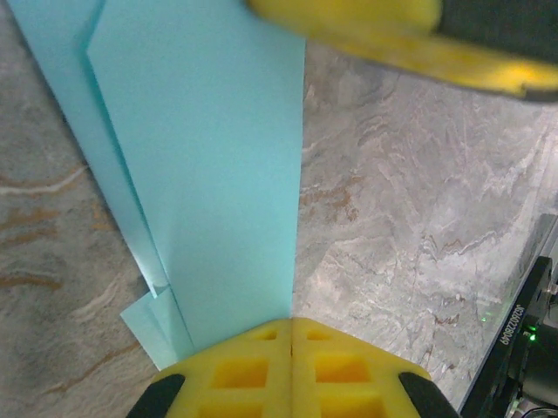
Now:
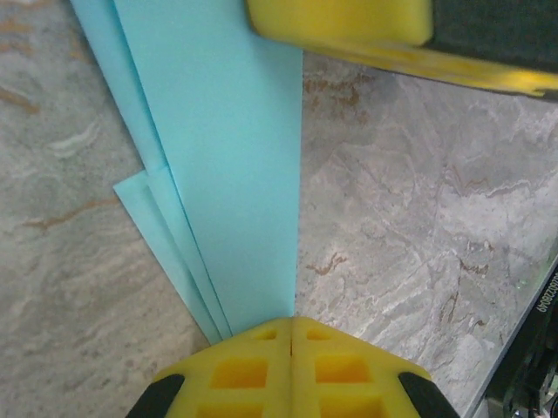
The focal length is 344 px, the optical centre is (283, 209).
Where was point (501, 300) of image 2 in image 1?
[470, 342]
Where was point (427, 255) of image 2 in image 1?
[406, 320]
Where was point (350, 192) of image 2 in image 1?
[340, 284]
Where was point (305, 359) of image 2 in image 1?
on the gripper
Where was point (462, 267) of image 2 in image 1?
[436, 322]
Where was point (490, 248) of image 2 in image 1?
[461, 299]
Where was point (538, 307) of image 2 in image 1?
[501, 340]
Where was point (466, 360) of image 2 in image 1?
hidden
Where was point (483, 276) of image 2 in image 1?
[454, 325]
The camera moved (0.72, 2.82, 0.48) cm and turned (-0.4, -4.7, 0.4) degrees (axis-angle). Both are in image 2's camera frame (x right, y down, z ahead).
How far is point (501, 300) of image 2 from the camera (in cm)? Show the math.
Match in image 1: (470, 342)
Lens distortion: small
Without the rotation = (470, 342) rotated by (0.4, 4.7, -0.4) degrees = (509, 344)
Disparity in y = 344 − 300 = 44 px
Pixels from centre = 344 − 209 = 135 px
Depth = (focal length × move down − pixels from centre × move ahead) / disparity = (344 × 2.82 − 135 × 0.48) / 44 = (970.08 − 64.8) / 44 = 905.28 / 44 = 20.6 cm
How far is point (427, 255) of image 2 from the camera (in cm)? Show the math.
Match in image 1: (406, 320)
Lens distortion: small
Without the rotation = (406, 320) rotated by (0.4, 4.7, -0.4) degrees = (439, 320)
Disparity in y = 320 − 255 = 65 px
Pixels from centre = 320 − 209 = 111 px
Depth = (focal length × move down − pixels from centre × move ahead) / disparity = (344 × 2.82 − 111 × 0.48) / 65 = (970.08 − 53.28) / 65 = 916.8 / 65 = 14.1 cm
